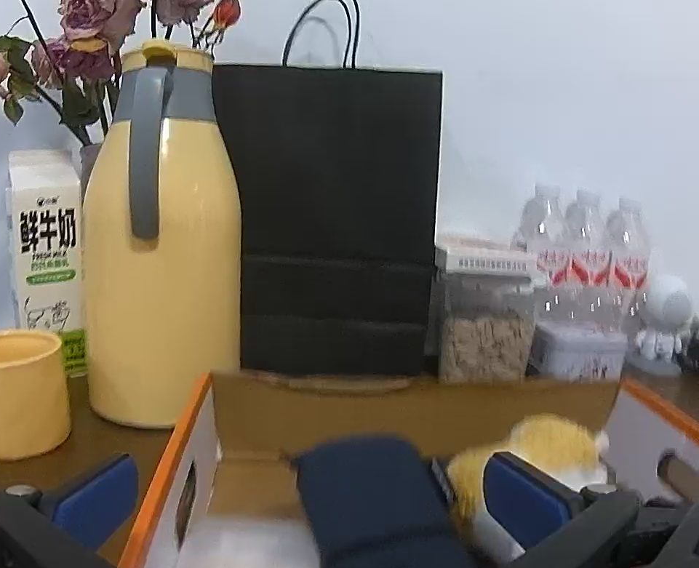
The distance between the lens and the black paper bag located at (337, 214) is 0.544 metres.
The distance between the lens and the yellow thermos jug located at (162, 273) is 0.393 metres.
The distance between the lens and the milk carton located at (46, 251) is 0.467 metres.
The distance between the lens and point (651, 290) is 0.652 metres.
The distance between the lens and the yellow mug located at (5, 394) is 0.323 metres.
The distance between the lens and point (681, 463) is 0.304 metres.
